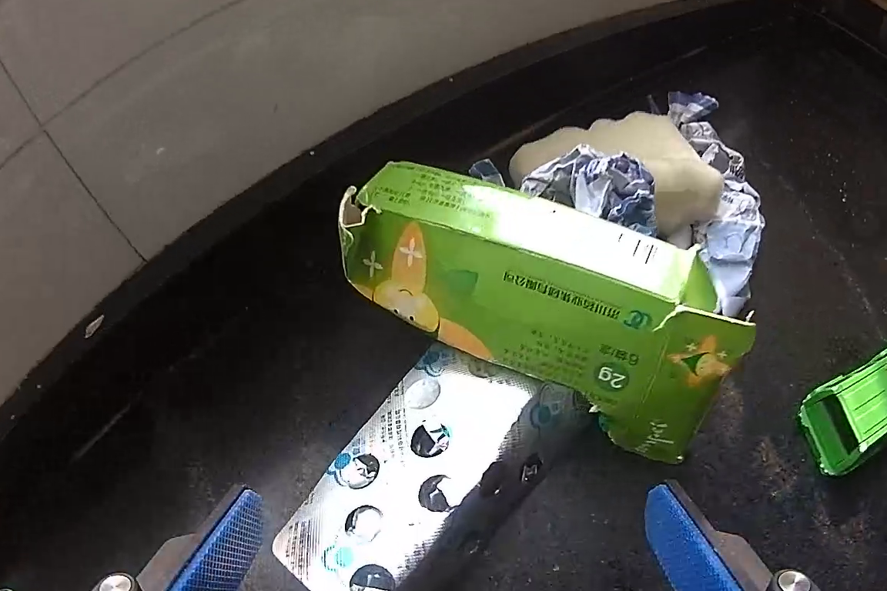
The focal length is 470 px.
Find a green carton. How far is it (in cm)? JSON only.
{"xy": [535, 286], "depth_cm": 11.9}
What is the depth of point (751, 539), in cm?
12.7
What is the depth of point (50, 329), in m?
0.142
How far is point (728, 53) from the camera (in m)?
0.282
